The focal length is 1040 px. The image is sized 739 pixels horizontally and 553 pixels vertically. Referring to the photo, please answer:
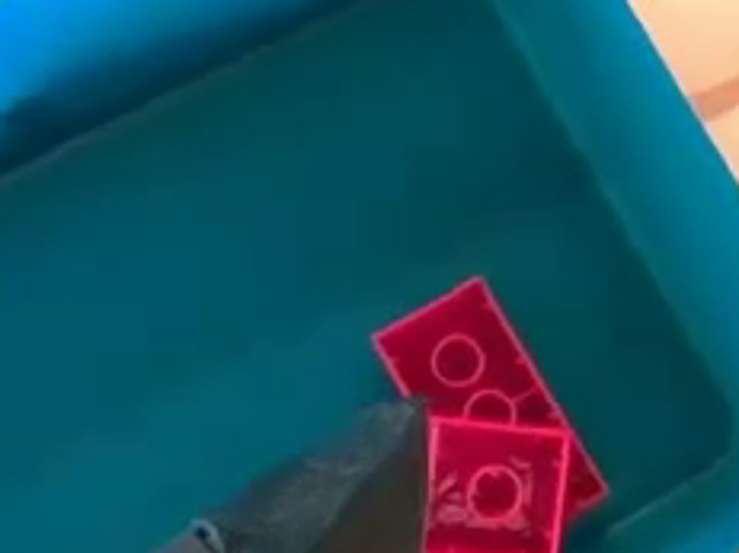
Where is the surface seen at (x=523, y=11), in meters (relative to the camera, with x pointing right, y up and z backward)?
(0.044, 0.076, -0.293)

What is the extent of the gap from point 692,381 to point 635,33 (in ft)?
0.339

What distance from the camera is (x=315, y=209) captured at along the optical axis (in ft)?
0.980

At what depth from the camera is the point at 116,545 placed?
0.287 metres

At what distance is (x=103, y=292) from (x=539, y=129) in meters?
0.128

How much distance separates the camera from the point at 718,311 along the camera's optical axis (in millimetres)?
266

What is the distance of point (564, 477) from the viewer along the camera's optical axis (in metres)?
0.238

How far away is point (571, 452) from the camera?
0.251m

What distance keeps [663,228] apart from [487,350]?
0.199 feet

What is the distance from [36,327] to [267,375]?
0.205ft

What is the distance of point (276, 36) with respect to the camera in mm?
306

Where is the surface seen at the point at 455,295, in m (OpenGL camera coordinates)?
(0.023, -0.005, -0.264)

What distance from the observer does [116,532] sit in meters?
0.287

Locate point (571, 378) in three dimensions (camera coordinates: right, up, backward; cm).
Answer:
(5.6, -2.8, -28.4)

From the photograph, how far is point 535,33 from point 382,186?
0.204ft

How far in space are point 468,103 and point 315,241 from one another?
5.9 centimetres

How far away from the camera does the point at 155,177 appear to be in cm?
30.4

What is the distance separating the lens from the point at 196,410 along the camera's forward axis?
0.292 metres
